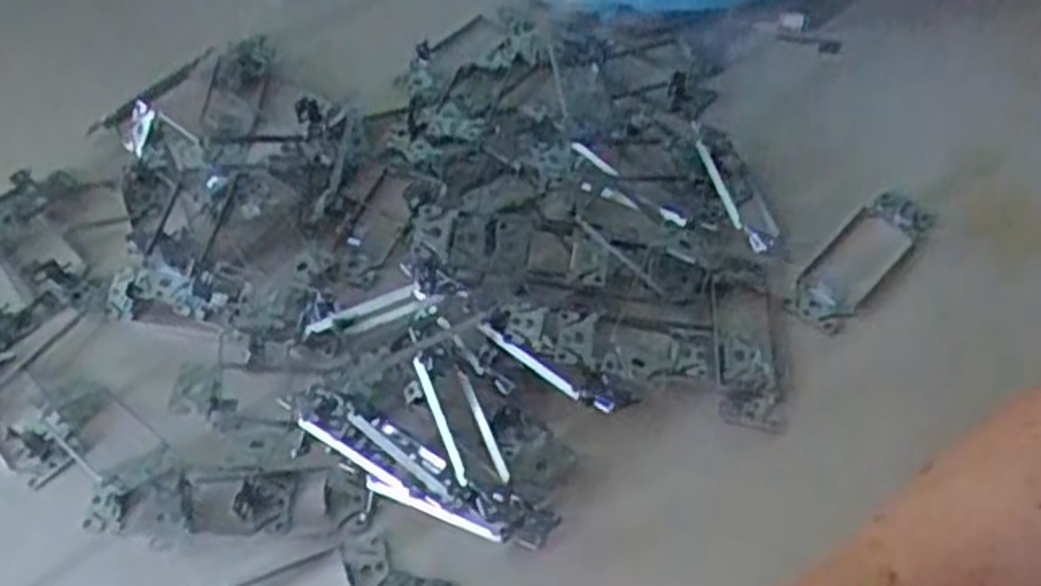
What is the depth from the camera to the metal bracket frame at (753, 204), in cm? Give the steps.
Opposite edges: (696, 120), (766, 253)
Actual size across the view: about 8.8 cm
Size in the image = sqrt((766 - 696)^2 + (253 - 120)^2) = 150 px
Focal length: about 950 px
Distance = focal length * actual size / size in the image = 950 * 8.8 / 150 = 55.7 cm
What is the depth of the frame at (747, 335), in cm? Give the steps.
Opposite edges: (742, 260), (755, 428)
Actual size across the view: about 8.9 cm
Size in the image = sqrt((755 - 742)^2 + (428 - 260)^2) = 169 px
Distance = focal length * actual size / size in the image = 950 * 8.9 / 169 = 50.0 cm
